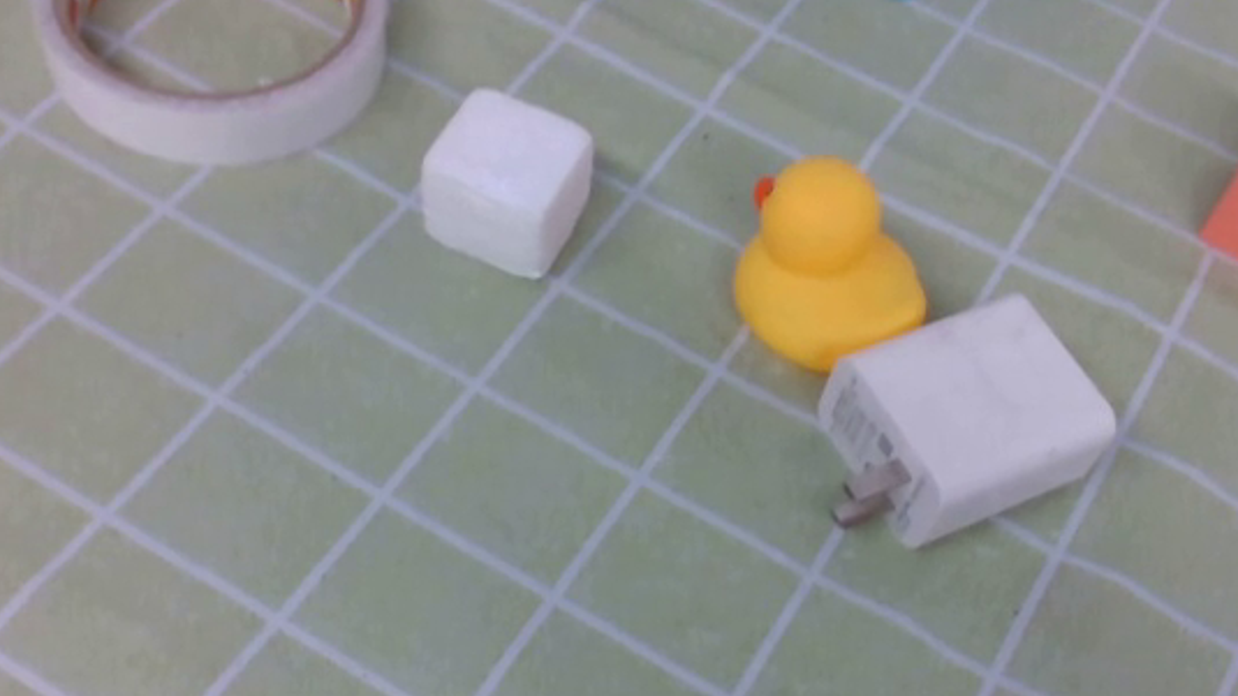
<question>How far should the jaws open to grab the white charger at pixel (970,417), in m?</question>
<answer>0.062m</answer>
